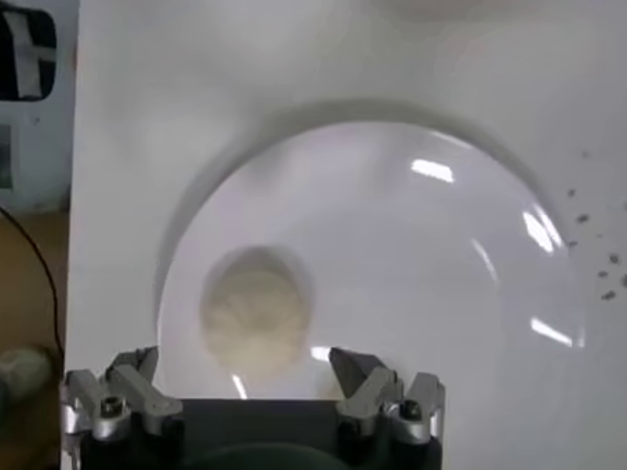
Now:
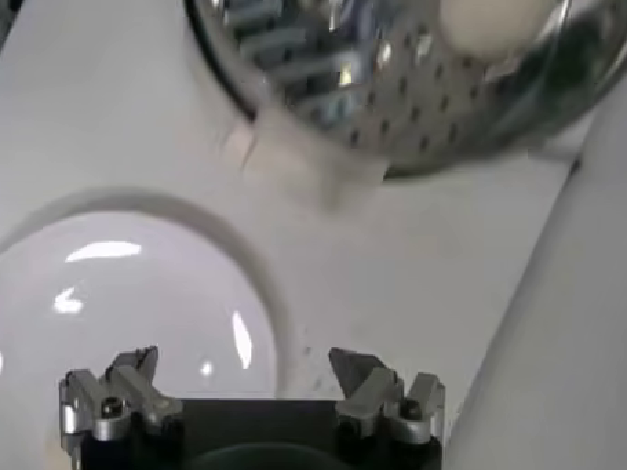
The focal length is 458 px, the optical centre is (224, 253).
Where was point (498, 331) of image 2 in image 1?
out of view
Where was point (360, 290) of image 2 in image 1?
[625, 116]
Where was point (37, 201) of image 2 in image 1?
[187, 172]
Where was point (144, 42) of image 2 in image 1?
out of view
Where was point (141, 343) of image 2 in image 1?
[374, 291]
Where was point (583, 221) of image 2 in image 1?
out of view
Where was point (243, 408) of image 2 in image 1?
on the gripper
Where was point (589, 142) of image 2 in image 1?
out of view
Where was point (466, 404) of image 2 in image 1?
out of view
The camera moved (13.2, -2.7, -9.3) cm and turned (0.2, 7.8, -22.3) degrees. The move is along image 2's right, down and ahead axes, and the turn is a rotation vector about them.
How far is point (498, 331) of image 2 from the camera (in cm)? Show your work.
Same point in image 1: out of view, so can't triangulate
Depth by eye ≈ 50.0 cm
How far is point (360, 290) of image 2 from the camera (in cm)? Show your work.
Same point in image 1: (625, 116)
Lens distortion: small
Without the rotation = (625, 116) rotated by (-0.2, -7.8, 22.3) degrees = (545, 266)
Parallax in x = 545 - 360 = 185 px
Pixels from centre = 545 - 224 = 321 px
Depth = (focal length * move right - pixels from centre * move ahead) / parallax = (458 * 13.2 - 321 * (-9.3)) / 185 = (6045.6 - (-2985.3)) / 185 = 9030.9 / 185 = 48.8 cm
